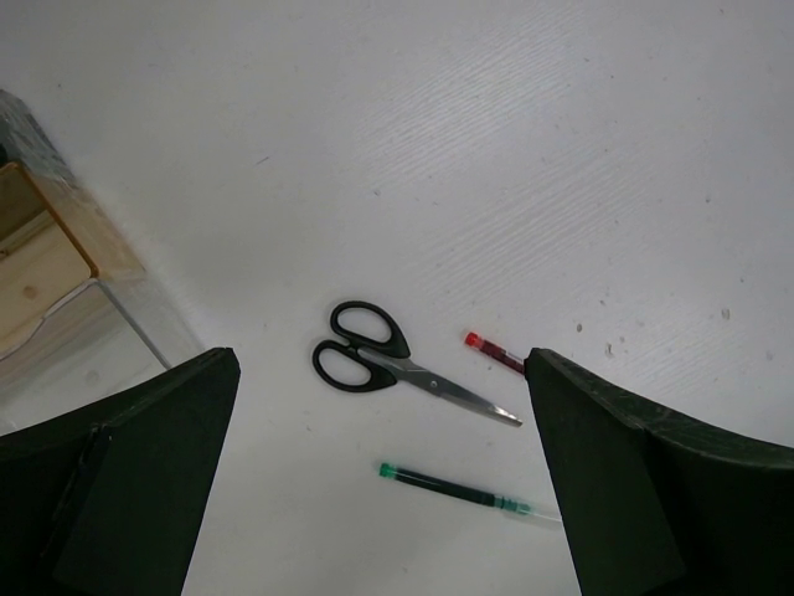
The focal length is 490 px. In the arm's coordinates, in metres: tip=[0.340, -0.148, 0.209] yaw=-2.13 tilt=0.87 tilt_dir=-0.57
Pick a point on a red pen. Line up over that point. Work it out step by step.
Red pen: at (489, 348)
Spot straight below the gripper: (390, 321)
Offset right in the image ~ 0.069 m
Offset up in the image ~ -0.019 m
Image right, in the arm's axes = (cos(yaw), sin(yaw)) = (cos(-2.13), sin(-2.13)) = (-0.531, -0.848)
Image up, in the arm's axes = (-sin(yaw), cos(yaw)) = (0.848, -0.531)
Move = offset right * image right + offset up * image up = 0.069 * (-0.531, -0.848) + (-0.019) * (0.848, -0.531) = (-0.053, -0.048) m
Goal = tip + move = (0.340, -0.148) + (-0.053, -0.048) = (0.287, -0.196) m
Length of the move = sqrt((-0.053)**2 + (-0.048)**2) = 0.072 m
Lined up already (within 0.02 m)? 0.072 >= 0.02, so no
